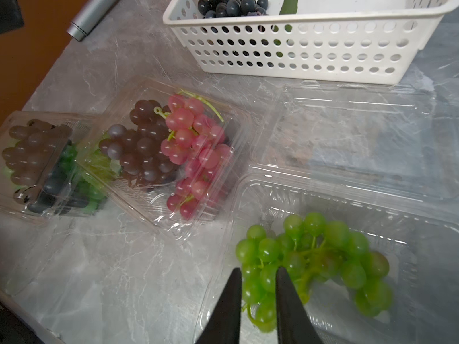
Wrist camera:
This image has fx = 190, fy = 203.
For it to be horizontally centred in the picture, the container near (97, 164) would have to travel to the right.
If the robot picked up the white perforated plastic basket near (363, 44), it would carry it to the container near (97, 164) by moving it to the left in the frame.
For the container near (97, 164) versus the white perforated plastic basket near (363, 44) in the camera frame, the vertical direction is down.
